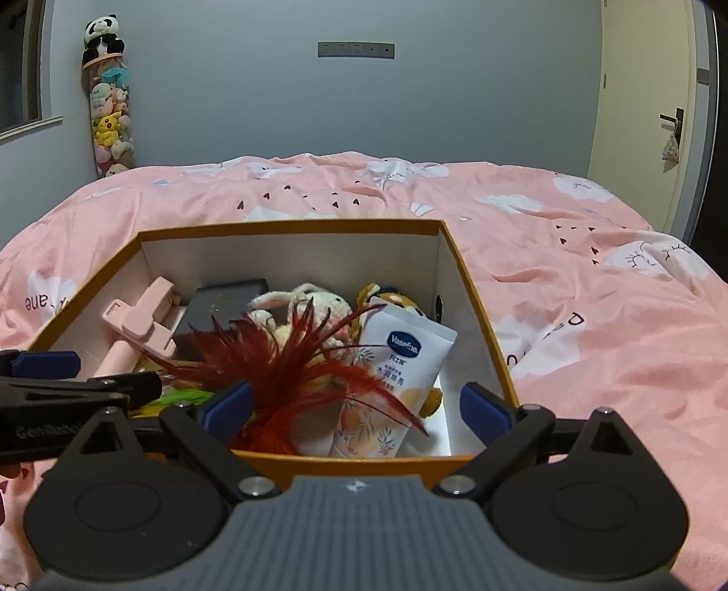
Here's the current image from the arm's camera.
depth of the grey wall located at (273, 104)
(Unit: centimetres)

167.9 centimetres

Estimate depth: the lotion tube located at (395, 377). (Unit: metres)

0.189 metres

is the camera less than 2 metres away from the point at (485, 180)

yes

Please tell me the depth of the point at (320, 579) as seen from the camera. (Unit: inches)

1.3 inches

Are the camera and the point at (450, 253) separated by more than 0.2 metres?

yes

